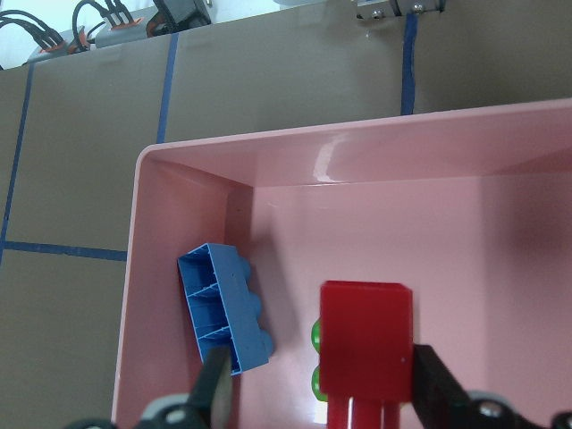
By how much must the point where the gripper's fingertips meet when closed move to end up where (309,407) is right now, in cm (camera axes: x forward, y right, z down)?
(16.1, 0.5, 9.2)

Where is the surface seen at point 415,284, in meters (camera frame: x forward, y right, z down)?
(0.300, 0.092, 0.051)

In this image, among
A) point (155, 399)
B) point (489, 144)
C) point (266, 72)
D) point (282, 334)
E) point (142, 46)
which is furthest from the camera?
point (142, 46)

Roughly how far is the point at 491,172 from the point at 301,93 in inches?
6.68

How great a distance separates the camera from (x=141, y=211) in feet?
0.959

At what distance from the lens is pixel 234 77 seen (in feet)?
1.310

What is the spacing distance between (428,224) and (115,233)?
0.314 m

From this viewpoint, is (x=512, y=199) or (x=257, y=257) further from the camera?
(x=257, y=257)

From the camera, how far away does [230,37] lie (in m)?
0.408

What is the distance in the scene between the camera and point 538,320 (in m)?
0.266

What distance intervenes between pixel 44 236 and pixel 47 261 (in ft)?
0.101

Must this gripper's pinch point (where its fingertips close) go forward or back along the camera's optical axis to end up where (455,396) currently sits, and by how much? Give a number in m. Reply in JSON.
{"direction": "back", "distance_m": 0.039}

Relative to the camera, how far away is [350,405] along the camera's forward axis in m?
0.144

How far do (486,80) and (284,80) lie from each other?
0.166 m

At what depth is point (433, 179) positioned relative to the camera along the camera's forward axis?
305 millimetres

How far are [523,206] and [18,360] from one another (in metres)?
0.537

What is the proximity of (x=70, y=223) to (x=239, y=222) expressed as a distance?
22.6 cm

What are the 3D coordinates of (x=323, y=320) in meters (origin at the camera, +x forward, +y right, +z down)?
(0.148, 0.013, 0.038)

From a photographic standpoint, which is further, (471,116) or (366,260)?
(366,260)

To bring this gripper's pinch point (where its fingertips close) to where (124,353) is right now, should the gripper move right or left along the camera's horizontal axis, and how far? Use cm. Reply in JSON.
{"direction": "left", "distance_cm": 12.1}

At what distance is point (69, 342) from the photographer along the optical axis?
44.4 cm

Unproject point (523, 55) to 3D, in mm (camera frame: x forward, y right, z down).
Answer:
(293, 166, -112)

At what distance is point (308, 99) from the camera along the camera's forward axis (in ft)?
1.186

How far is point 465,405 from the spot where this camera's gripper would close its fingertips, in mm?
58

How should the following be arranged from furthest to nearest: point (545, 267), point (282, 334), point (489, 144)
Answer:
1. point (282, 334)
2. point (545, 267)
3. point (489, 144)

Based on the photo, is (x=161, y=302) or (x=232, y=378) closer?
(x=161, y=302)

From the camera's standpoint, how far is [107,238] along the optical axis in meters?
0.442
